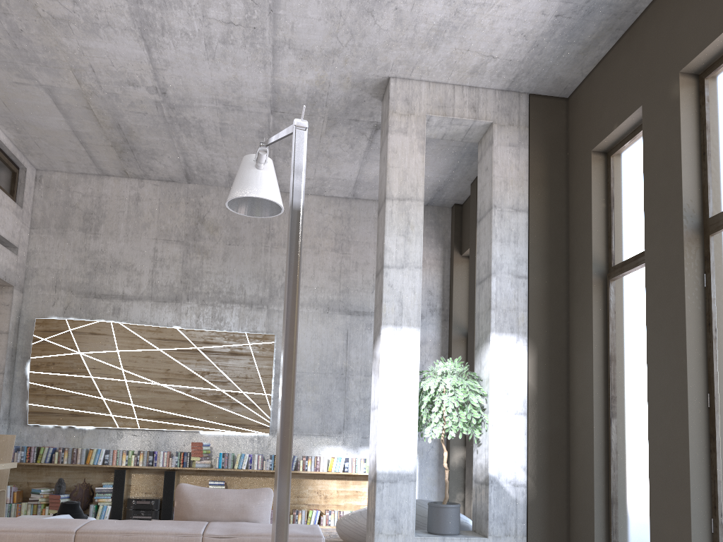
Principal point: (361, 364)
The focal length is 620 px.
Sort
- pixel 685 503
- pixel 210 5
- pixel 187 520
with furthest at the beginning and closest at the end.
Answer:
pixel 210 5
pixel 685 503
pixel 187 520

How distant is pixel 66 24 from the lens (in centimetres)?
593

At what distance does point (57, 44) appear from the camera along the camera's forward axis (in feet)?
20.5

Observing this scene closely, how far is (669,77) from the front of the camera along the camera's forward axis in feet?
16.5

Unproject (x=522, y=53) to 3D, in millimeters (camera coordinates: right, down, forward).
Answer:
(1586, -3065, 6113)

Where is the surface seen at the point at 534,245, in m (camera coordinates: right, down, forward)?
(1.84, -1.27, 6.58)

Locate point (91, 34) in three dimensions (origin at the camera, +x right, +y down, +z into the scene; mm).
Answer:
(-2649, -3231, 6072)

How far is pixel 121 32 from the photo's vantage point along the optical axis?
6.02 metres

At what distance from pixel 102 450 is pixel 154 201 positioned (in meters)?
3.82

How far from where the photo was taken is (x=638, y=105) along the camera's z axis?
17.8 ft

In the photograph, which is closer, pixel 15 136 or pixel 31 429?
pixel 15 136

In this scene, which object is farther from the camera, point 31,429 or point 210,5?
point 31,429

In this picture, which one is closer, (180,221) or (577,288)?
(577,288)

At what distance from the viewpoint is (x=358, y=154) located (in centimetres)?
839

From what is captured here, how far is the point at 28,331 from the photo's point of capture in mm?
8998

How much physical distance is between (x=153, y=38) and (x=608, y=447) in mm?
5939

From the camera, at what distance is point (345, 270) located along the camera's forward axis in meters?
9.78

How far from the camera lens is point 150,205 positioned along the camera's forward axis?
9.46m

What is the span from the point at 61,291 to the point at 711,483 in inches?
338

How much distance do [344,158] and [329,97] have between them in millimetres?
1520

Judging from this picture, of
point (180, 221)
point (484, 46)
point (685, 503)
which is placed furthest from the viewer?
point (180, 221)

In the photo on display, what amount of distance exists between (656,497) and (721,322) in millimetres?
1432

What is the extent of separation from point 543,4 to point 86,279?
7073 millimetres
